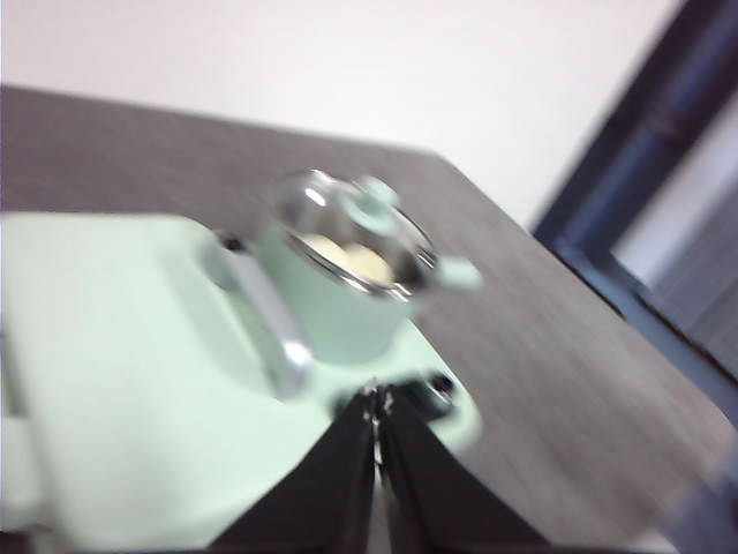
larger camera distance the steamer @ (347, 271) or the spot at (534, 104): spot at (534, 104)
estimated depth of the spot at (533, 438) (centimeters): 57.5
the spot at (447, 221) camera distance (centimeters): 91.9
